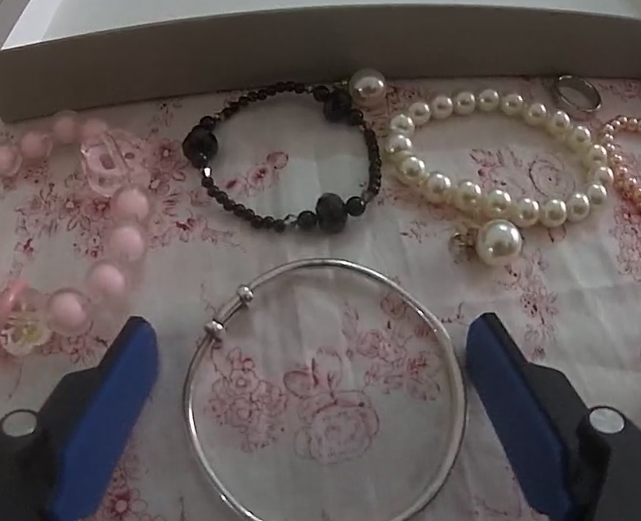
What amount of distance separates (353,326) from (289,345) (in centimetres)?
1.7

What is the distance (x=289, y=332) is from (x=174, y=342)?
3.0cm

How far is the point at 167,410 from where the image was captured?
0.373 ft

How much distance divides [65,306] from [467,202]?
11.6cm

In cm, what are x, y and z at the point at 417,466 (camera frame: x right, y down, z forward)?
(2.3, 5.0, 10.8)

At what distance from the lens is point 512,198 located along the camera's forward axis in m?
0.144

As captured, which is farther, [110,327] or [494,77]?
[494,77]

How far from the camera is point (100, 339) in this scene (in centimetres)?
12.2

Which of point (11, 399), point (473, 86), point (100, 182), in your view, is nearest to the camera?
point (11, 399)

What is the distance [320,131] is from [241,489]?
0.366ft

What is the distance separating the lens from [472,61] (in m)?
0.161

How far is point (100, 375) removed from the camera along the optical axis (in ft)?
0.291

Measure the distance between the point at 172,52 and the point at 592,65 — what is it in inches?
6.41

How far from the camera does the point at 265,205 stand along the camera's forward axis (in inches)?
5.63

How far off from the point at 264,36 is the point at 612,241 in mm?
131

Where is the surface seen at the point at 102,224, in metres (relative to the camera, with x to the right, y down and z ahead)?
(-0.067, -0.010, 0.139)

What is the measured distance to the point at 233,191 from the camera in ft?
0.477

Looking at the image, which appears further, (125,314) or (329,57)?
(329,57)

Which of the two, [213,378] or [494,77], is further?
[494,77]

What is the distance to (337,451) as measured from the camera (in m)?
0.110

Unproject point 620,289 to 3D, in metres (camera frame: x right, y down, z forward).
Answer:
(0.092, 0.011, 0.129)

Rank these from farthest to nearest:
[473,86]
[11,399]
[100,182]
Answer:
[473,86]
[100,182]
[11,399]

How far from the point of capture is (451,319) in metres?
0.126
